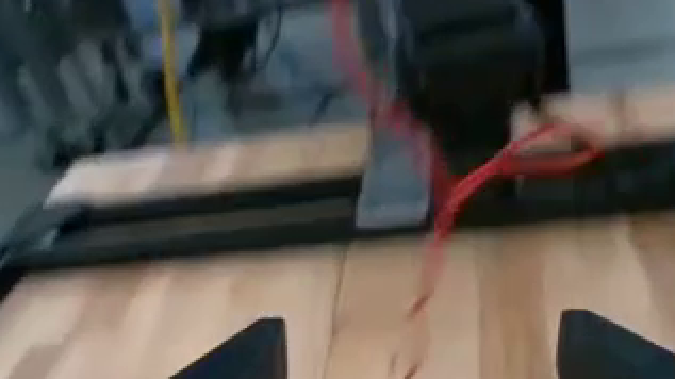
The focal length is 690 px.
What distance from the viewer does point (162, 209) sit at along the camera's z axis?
0.556 metres

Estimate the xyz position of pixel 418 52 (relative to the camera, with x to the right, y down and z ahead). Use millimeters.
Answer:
(47, -79, 399)

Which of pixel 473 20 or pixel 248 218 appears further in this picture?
pixel 248 218

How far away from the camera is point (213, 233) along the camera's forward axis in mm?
511

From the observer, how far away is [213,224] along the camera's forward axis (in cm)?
52.4

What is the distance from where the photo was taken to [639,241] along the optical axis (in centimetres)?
42.2

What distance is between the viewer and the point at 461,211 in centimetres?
47.1

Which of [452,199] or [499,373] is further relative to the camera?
[452,199]

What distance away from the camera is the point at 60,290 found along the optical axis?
1.716ft

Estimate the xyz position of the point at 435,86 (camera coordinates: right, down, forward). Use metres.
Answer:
(0.058, -0.060, 0.406)

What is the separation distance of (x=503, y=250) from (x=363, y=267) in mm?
94

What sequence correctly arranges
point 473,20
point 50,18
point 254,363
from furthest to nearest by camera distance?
point 50,18 → point 473,20 → point 254,363

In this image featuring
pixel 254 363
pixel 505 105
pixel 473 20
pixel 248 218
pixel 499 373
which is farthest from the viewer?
pixel 248 218

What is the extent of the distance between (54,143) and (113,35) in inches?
17.80

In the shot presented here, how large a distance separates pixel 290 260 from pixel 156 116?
226.5 cm

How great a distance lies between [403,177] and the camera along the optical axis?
50.3 cm

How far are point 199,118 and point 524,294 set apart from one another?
2.208m

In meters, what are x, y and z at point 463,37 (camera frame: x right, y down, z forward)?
(0.073, -0.087, 0.399)

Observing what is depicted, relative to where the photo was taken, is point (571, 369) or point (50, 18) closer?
point (571, 369)

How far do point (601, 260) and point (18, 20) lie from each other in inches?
89.87

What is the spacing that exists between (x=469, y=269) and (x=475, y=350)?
0.234 ft

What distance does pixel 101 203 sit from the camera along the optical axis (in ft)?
1.909

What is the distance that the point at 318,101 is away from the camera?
2.339 metres
